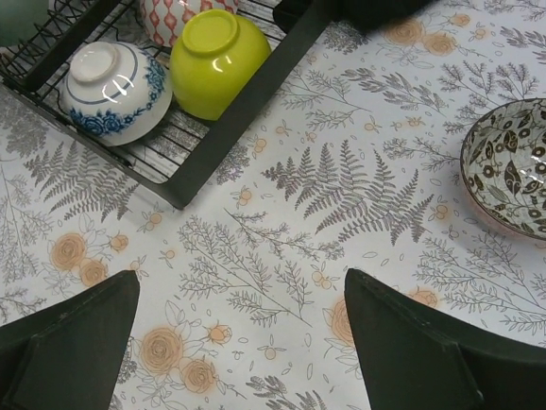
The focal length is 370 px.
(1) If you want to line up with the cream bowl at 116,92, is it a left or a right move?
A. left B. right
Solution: A
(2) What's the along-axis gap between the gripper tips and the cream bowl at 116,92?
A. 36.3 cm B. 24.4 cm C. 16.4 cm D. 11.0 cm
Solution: B
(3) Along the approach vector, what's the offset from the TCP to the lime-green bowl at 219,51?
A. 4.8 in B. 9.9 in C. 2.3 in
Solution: B
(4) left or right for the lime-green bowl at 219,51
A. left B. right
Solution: A
